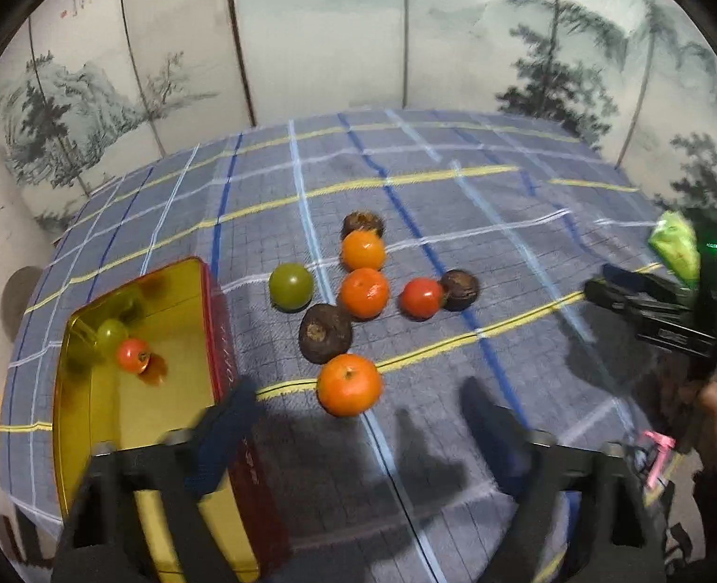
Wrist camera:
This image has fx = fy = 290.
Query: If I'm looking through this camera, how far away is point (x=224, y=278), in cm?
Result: 25.7 cm
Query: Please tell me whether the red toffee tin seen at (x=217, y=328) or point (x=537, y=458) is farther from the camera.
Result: the red toffee tin seen at (x=217, y=328)
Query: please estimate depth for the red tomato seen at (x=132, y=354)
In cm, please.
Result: 18.0 cm
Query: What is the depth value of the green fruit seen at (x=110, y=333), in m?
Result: 0.187 m
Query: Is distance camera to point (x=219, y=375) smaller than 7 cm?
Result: no
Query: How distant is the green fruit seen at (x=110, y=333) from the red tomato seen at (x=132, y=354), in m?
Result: 0.041 m
